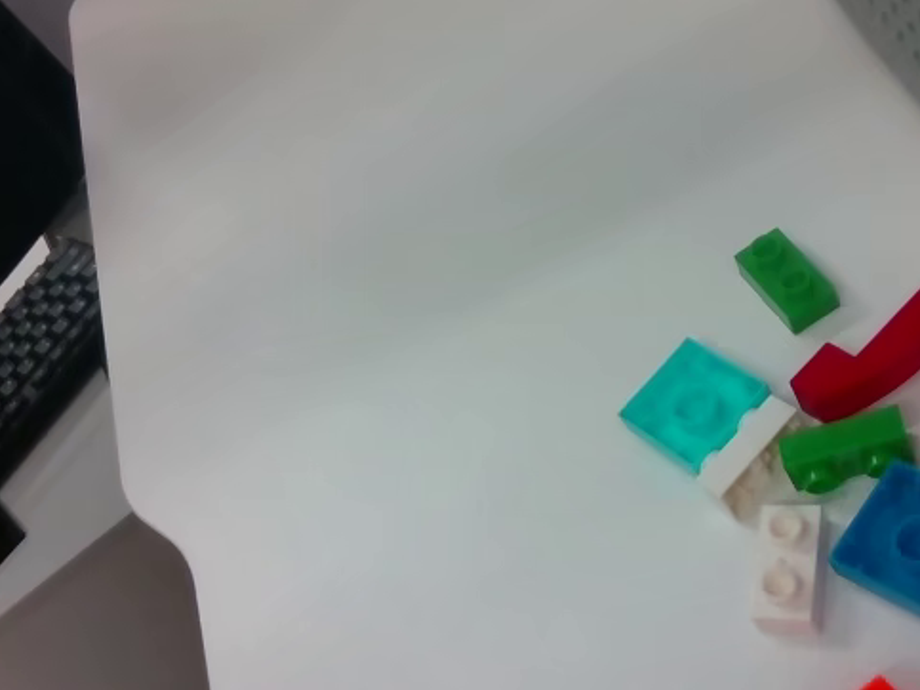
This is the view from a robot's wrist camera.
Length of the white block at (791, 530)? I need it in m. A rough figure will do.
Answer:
0.03
